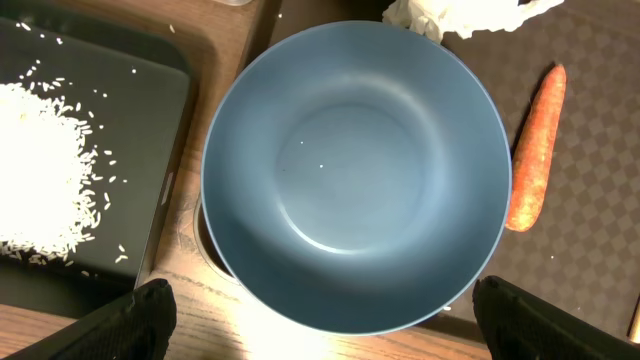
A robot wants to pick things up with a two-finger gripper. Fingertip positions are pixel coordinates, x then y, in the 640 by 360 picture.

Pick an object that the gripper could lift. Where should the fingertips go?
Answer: [[245, 40], [323, 139]]

